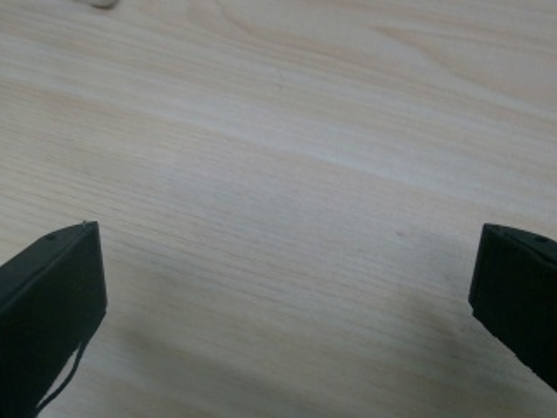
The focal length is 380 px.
The z-distance from the camera to the point at x=510, y=105 is 14.1 centimeters.
The straight-line distance between the point at x=389, y=399 and the point at x=510, y=105 is 11.1 centimeters.
The distance from the point at x=220, y=147 to the point at x=538, y=134 is 11.0 centimeters.
From the point at x=458, y=56 to the point at x=328, y=345 it is 12.2 centimeters.
The image puts the point at x=465, y=157 at a depth of 13.0 centimeters.
